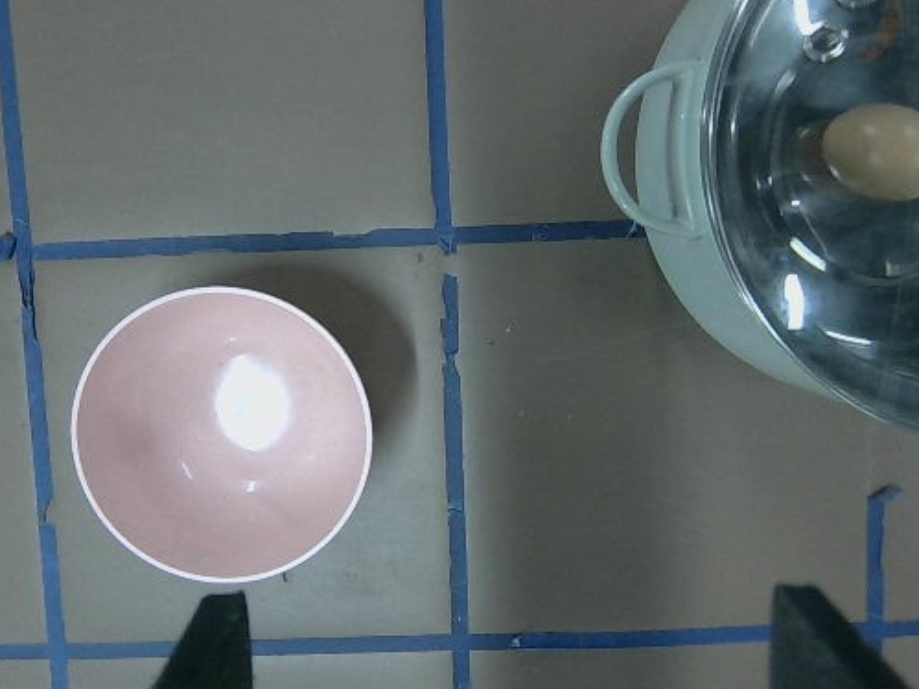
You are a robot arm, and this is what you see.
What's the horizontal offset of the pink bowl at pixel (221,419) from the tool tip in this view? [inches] left 5.3
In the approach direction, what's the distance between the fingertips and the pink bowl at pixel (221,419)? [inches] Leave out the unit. 12.4
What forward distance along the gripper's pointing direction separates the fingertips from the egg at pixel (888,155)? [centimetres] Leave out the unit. 23.5
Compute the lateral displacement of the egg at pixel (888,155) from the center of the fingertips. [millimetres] right 187
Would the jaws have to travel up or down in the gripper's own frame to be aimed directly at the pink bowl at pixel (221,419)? down
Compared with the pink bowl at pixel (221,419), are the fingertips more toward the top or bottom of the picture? bottom
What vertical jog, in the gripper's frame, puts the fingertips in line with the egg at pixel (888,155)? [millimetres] up 99
